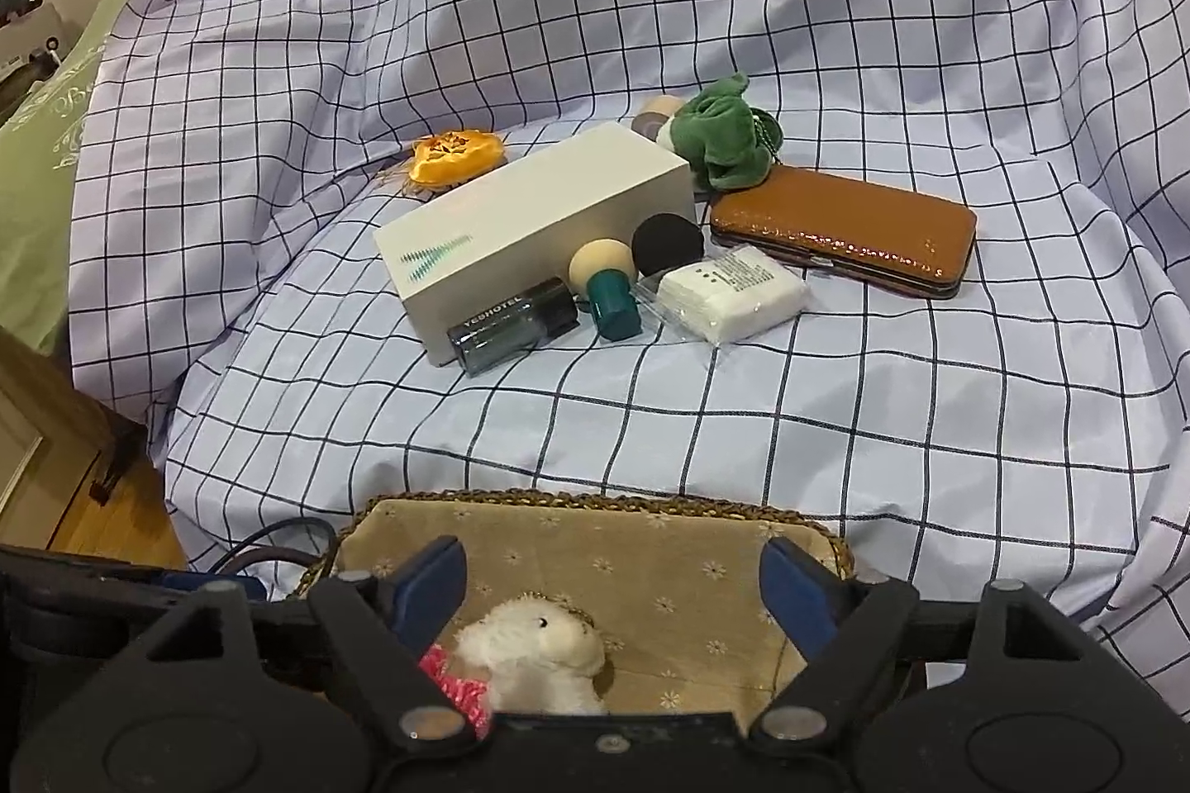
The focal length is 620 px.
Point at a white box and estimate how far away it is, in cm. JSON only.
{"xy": [535, 225], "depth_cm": 32.0}
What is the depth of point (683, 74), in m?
0.479
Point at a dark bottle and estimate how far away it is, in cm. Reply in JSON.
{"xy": [515, 333], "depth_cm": 32.0}
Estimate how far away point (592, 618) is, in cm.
27.5
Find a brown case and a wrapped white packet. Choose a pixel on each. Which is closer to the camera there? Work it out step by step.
Brown case: pixel (845, 230), depth ≈ 31.3 cm
Wrapped white packet: pixel (734, 304), depth ≈ 27.8 cm
Compare the depths: 27.8 < 31.3
Answer: wrapped white packet
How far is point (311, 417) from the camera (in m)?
0.335
